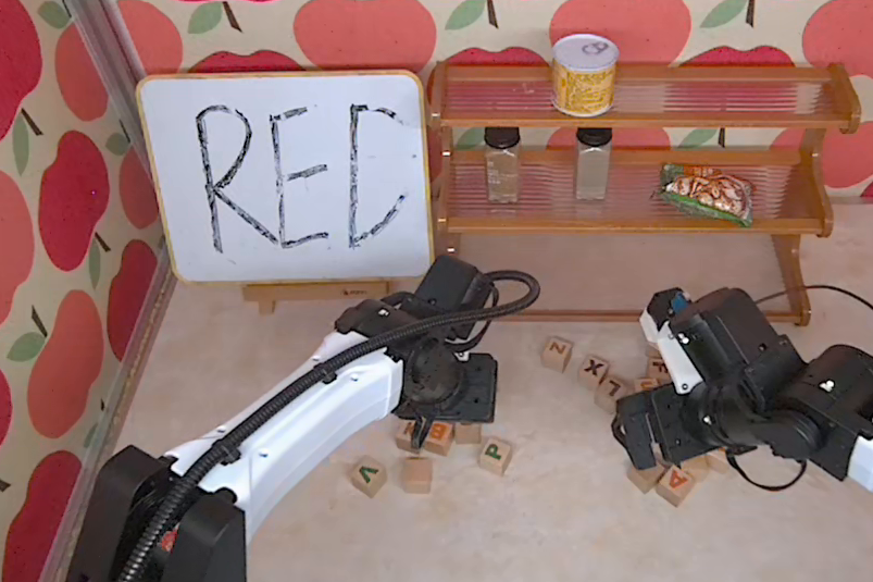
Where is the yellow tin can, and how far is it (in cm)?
(585, 70), 88.1 cm
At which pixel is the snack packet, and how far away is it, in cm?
(730, 194), 95.3 cm
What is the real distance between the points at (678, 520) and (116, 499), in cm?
63.3
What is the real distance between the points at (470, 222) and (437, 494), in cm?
32.9
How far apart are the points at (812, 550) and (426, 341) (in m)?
0.555
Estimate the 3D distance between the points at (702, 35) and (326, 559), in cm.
80.6
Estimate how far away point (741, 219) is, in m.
0.941
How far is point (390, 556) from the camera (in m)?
0.883
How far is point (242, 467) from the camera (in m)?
0.482
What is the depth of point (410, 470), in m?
0.947
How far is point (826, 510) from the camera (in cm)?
91.8
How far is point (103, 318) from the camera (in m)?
1.056
